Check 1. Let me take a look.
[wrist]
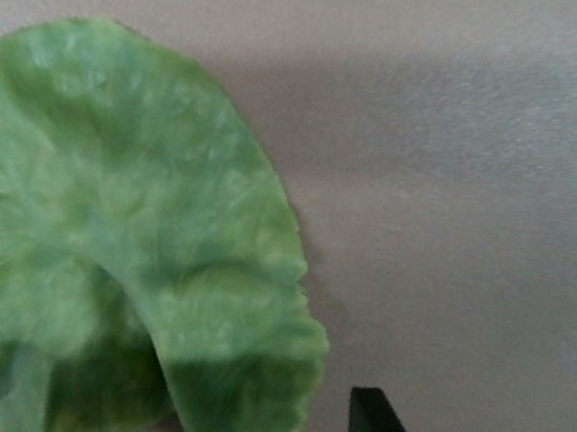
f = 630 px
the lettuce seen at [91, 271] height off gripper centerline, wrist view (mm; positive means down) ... -39
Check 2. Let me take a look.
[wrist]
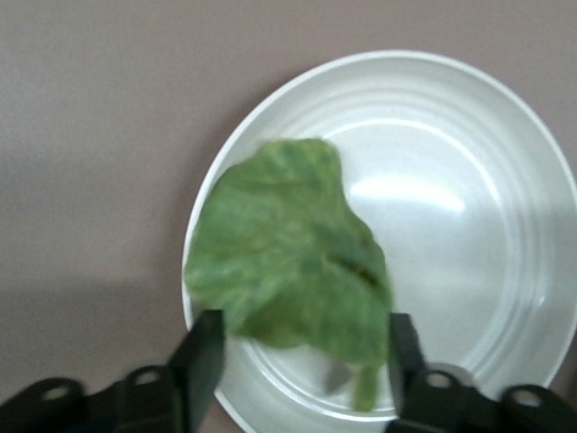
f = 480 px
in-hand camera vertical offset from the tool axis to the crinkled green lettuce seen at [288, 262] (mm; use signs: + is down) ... -23
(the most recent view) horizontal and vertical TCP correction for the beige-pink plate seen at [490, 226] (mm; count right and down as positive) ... [91, -26]
